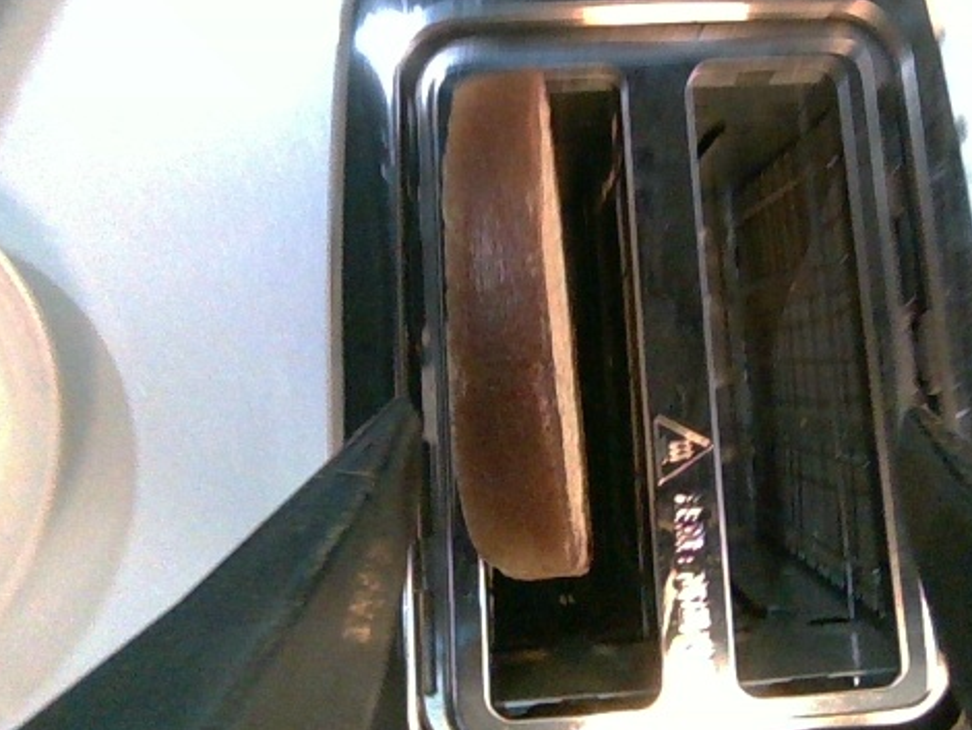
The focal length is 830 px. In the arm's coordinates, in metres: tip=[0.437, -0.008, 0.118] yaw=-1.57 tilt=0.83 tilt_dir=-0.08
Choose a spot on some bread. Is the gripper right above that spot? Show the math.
Bread: pixel (511, 354)
Where the gripper would land: (605, 454)
Offset right in the picture ≈ -0.017 m
Offset up in the picture ≈ 0.016 m
Picture right, in the arm's axes = (cos(yaw), sin(yaw)) = (cos(-1.57), sin(-1.57)) = (0.001, -1.000)
Picture up, in the arm's axes = (-sin(yaw), cos(yaw)) = (1.000, 0.001)
Move = offset right * picture right + offset up * picture up = -0.017 * (0.001, -1.000) + 0.016 * (1.000, 0.001) = (0.016, 0.017) m
New position = tip + move = (0.437, -0.008) + (0.016, 0.017) = (0.453, 0.009) m
Distance to move = sqrt(0.016^2 + 0.017^2) = 0.023 m
Lined up (within 0.02 m)? 0.023 >= 0.02, so no
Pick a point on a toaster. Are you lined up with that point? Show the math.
Toaster: pixel (662, 32)
Where the gripper would land: (605, 454)
Offset right in the picture ≈ 0.015 m
Offset up in the picture ≈ 0.099 m
Picture right, in the arm's axes = (cos(yaw), sin(yaw)) = (cos(-1.57), sin(-1.57)) = (0.001, -1.000)
Picture up, in the arm's axes = (-sin(yaw), cos(yaw)) = (1.000, 0.001)
Move = offset right * picture right + offset up * picture up = 0.015 * (0.001, -1.000) + 0.099 * (1.000, 0.001) = (0.099, -0.015) m
New position = tip + move = (0.437, -0.008) + (0.099, -0.015) = (0.536, -0.023) m
Distance to move = sqrt(0.099^2 + (-0.015)^2) = 0.100 m
Lined up (within 0.02 m)? 0.100 >= 0.02, so no
